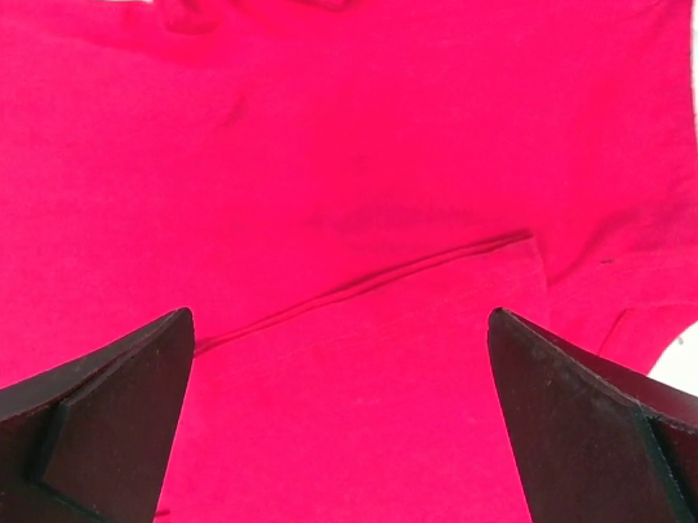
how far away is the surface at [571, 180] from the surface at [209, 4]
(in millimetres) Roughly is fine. 168mm
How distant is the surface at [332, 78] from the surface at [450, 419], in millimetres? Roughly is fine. 171mm
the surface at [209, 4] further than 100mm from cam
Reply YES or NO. YES
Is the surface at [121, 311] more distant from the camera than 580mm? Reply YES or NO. NO
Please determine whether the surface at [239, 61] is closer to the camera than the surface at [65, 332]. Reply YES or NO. YES
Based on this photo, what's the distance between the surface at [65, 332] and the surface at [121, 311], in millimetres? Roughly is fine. 32mm
